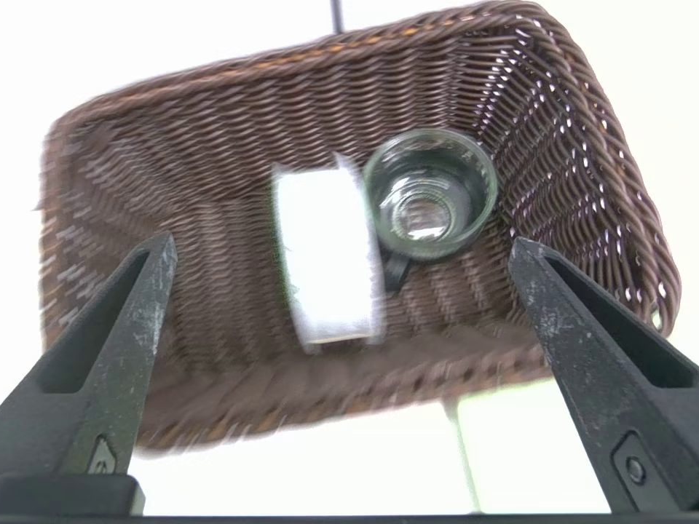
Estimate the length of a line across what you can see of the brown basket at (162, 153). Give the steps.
Real span ~ 29.8 cm
Edges: (42, 298), (633, 160)
Apparent span = sqrt((633 - 42)**2 + (298 - 160)**2) = 607 px
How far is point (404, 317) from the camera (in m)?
0.305
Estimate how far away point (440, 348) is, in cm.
23.9
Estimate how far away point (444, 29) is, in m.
0.259
